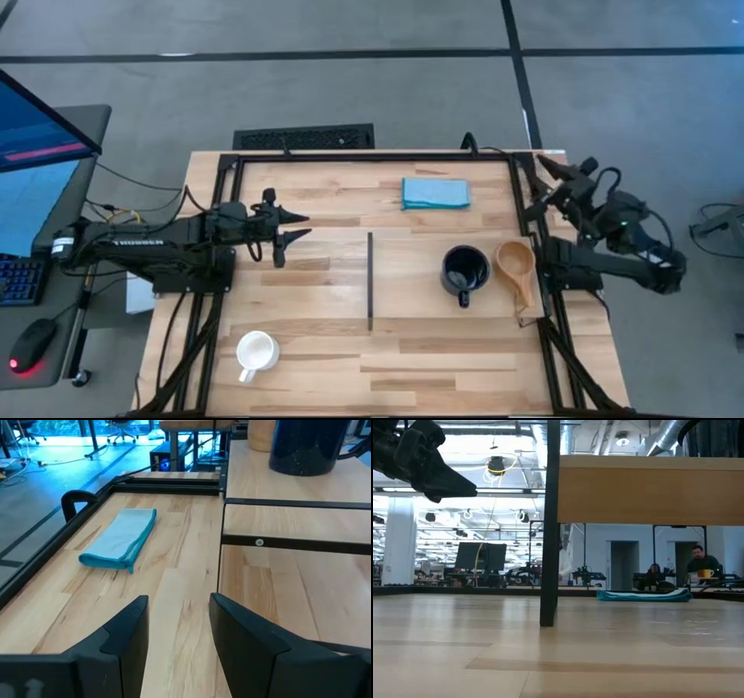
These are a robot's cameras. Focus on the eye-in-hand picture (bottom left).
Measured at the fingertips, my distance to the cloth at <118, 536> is 16.3 in.
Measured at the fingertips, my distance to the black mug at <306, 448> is 13.3 in.
